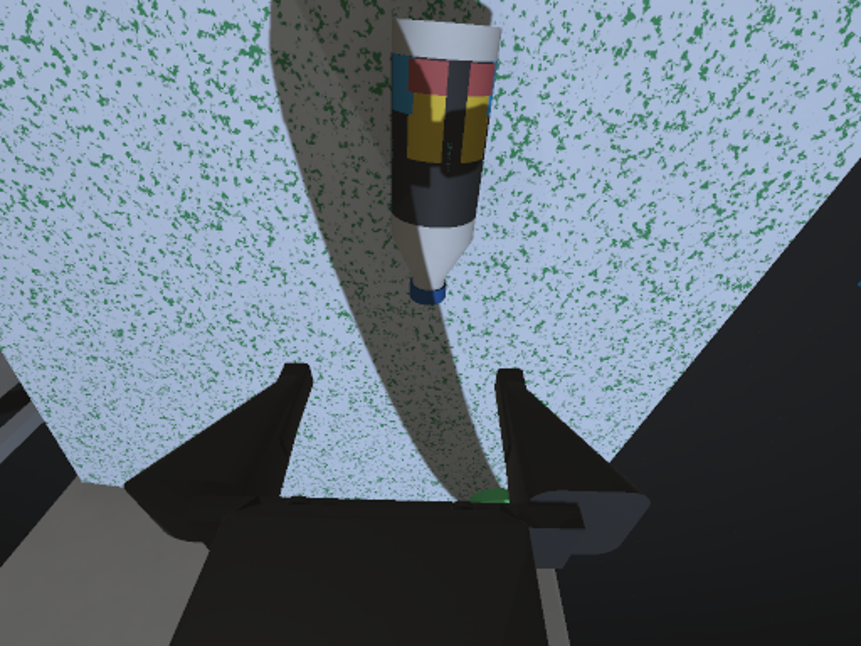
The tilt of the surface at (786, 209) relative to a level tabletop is 0 deg.
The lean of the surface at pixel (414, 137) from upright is 62 deg.
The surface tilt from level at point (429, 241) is 2 deg.
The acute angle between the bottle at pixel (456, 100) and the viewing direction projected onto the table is 1 deg.
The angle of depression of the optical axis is 53 deg.
